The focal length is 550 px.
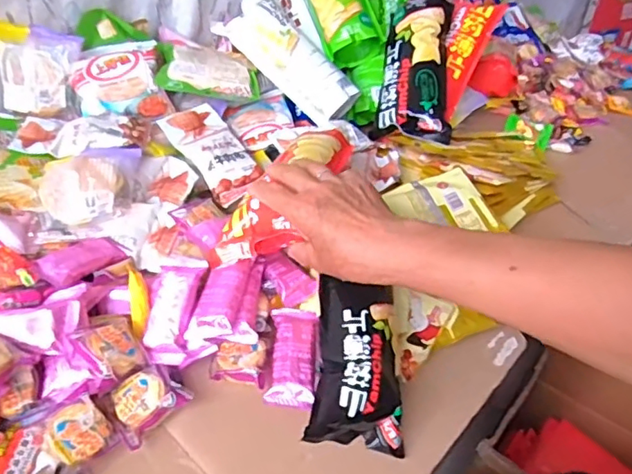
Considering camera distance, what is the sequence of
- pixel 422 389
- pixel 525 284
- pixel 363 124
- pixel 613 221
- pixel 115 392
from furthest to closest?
1. pixel 363 124
2. pixel 613 221
3. pixel 422 389
4. pixel 115 392
5. pixel 525 284

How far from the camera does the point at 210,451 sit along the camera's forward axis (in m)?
0.437

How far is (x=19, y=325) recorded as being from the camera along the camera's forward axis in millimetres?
442

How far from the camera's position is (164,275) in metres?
0.494

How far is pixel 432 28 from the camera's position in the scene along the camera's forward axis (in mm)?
734

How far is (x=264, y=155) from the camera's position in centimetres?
68.8

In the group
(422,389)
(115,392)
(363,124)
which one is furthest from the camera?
(363,124)

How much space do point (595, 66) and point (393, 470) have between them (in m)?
0.971

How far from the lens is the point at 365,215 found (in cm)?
42.2

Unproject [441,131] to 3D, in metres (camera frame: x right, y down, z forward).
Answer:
(0.162, -0.136, 0.706)

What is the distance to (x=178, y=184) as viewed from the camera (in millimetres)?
608

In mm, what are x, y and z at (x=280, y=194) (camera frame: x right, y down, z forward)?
(-30, -37, 464)

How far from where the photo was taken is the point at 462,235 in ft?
1.239

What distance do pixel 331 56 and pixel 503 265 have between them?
1.612ft

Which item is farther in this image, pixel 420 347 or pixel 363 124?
pixel 363 124

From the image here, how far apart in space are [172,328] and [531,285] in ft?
0.954

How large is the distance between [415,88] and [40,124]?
464 mm

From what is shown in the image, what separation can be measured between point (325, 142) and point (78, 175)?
257mm

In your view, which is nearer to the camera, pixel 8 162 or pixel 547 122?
pixel 8 162

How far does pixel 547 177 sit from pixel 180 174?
0.452 metres

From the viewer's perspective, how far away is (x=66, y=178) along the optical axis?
545 millimetres

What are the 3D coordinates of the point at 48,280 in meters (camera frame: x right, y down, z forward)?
(-0.235, 0.038, 0.478)

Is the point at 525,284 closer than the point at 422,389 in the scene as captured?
Yes
